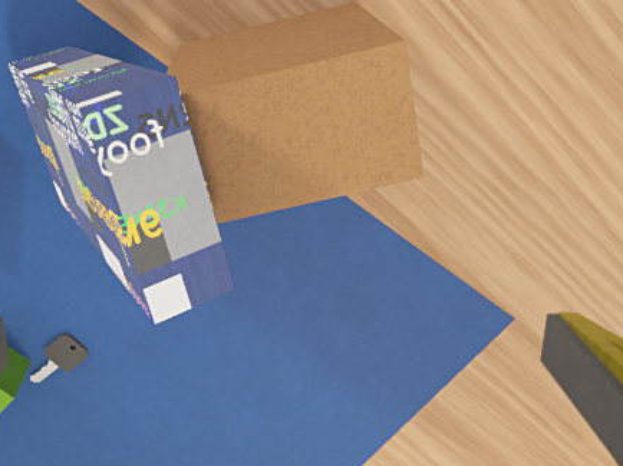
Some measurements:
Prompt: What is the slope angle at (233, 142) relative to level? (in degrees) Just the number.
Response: 0

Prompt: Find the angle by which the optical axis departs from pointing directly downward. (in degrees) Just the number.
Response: 25

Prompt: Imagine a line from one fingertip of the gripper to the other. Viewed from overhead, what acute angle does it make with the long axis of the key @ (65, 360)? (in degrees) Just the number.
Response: 40

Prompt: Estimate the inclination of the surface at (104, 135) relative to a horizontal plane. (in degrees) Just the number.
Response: 25

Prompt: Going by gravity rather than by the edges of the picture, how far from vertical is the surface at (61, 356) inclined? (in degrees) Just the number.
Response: 90

